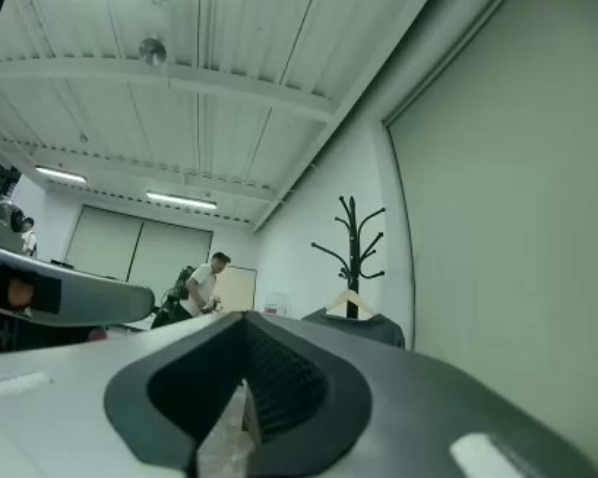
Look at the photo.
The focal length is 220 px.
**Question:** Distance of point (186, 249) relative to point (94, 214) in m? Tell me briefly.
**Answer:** Roughly 2.57 metres in a straight line.

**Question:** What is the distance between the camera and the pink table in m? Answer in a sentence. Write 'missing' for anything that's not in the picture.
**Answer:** missing

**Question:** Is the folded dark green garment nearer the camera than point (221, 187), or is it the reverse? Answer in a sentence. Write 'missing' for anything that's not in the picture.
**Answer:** missing

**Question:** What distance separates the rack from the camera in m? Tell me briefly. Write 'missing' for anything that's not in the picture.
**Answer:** Estimated at 1.12 metres.

